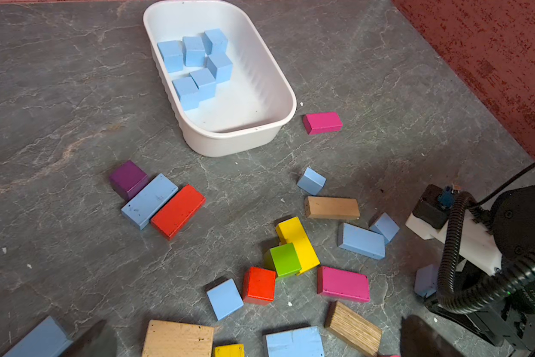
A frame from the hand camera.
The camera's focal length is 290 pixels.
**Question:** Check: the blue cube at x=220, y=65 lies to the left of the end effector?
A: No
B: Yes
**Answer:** B

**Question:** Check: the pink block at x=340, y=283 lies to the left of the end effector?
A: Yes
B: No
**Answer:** B

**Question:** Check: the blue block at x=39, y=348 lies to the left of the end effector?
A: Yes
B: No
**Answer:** A

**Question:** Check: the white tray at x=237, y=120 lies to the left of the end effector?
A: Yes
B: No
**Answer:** A

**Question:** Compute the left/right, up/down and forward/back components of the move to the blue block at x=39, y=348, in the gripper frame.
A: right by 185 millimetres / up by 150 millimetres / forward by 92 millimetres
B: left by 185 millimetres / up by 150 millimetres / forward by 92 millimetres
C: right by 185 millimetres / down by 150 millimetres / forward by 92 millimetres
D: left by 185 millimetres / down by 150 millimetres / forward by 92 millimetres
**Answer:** D

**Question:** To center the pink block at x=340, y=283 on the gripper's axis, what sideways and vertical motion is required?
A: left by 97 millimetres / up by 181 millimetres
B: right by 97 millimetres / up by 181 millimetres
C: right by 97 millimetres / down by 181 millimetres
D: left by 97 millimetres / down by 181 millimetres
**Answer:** C

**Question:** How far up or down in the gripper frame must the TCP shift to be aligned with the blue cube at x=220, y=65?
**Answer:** Up by 18 millimetres.

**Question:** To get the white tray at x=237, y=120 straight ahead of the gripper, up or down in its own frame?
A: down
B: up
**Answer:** A

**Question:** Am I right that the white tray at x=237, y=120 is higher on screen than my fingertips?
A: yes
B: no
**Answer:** A

